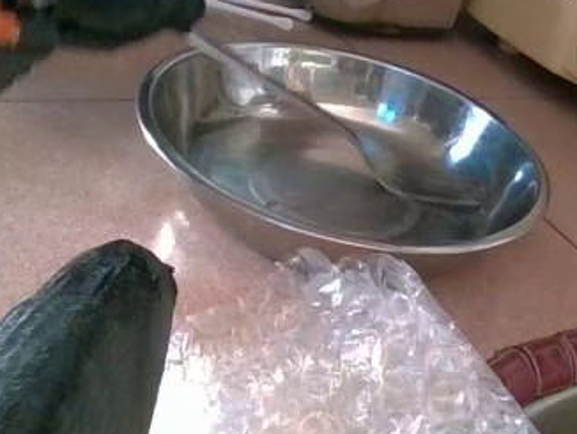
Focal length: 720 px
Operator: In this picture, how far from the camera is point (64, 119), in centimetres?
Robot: 31.6 cm.
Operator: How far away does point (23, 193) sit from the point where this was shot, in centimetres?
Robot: 26.9 cm.
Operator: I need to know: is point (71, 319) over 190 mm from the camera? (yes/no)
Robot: No.
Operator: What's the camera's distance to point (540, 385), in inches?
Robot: 9.3 in.
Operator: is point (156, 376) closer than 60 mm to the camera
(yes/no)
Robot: No.
